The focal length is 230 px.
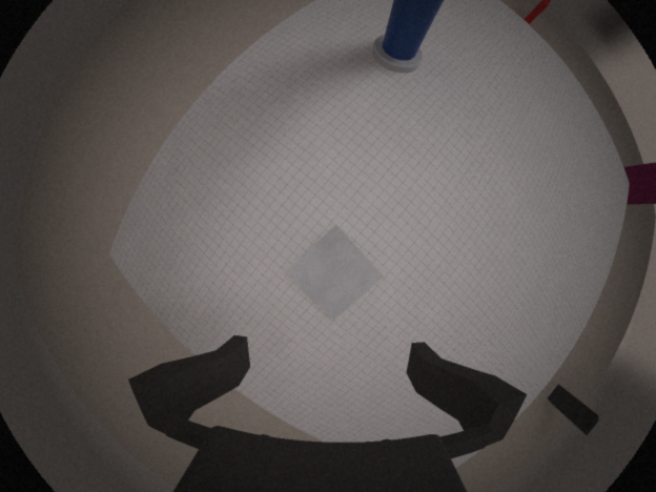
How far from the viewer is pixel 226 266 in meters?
0.337

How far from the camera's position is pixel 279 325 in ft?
1.125

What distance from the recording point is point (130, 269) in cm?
34.6

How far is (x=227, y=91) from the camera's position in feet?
1.024

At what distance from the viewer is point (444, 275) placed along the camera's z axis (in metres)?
0.329

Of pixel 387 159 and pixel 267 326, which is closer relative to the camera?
pixel 387 159

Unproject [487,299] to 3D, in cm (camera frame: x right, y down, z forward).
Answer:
(28.0, 9.4, 33.0)

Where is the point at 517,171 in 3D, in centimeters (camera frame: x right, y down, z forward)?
(35.1, -13.7, 30.8)

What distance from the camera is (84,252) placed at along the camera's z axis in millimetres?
1202

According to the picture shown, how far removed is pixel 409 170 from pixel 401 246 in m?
0.115

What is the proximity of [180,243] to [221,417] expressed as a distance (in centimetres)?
170.0

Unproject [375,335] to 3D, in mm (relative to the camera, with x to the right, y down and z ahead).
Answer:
(75, 142, 340)

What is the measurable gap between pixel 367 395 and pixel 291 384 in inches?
5.42

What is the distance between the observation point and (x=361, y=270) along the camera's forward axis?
32.8 centimetres

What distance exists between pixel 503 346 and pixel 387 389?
0.251 m

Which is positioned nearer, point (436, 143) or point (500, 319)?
point (436, 143)

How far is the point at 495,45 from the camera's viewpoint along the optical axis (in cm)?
27.9

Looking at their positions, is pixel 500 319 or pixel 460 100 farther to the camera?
pixel 500 319

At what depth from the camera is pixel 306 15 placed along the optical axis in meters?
0.292

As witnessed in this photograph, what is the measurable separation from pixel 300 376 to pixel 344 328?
0.402ft

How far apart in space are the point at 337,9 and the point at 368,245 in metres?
0.479
